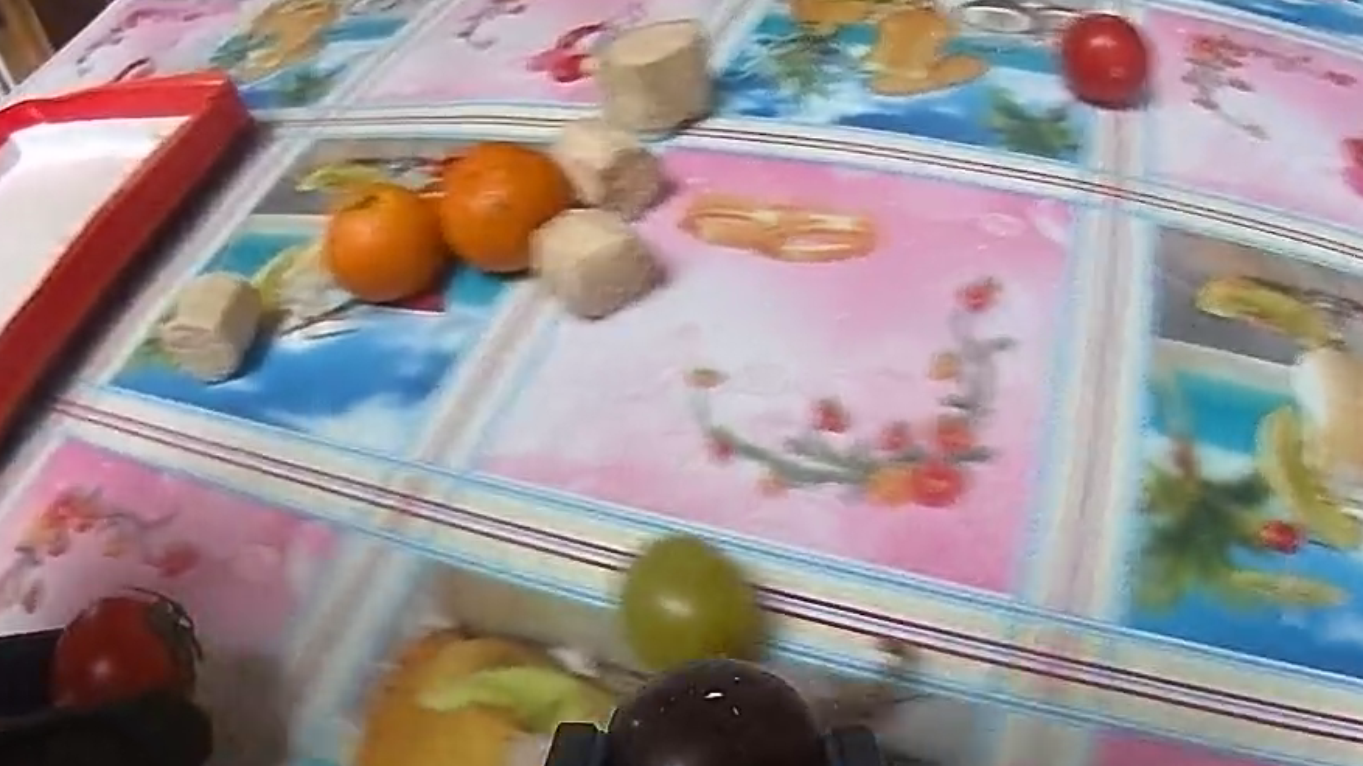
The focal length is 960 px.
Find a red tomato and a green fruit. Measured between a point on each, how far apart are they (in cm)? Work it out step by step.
Red tomato: at (128, 647), depth ≈ 14.8 cm
Green fruit: at (689, 605), depth ≈ 16.4 cm
Difference across the image ≈ 10.1 cm
Depth difference = 16.4 - 14.8 = 1.6 cm
Total distance = sqrt(difference across the image^2 + depth difference^2) = sqrt(10.1^2 + 1.6^2) = 10.2 cm
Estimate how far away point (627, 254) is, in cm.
22.3
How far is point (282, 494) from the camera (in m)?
0.22
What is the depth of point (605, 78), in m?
0.27
